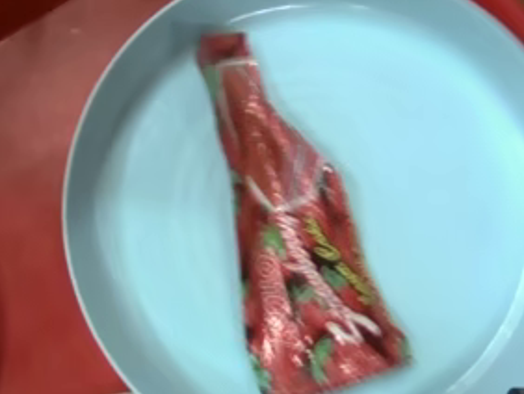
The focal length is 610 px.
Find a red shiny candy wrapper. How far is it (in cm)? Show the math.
Position in the image: (327, 339)
Edges: (223, 34), (340, 387)
Size in pixels = √((340 - 223)² + (387 - 34)²) = 372 px
True size ≈ 13.7 cm
Depth = focal length × true size / size in pixels = 610 × 13.7 / 372 = 22.5 cm
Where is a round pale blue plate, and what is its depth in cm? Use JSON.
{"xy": [409, 86], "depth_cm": 23.2}
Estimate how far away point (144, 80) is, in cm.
22.8
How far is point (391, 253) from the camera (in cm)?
22.4
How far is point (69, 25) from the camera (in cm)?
24.3
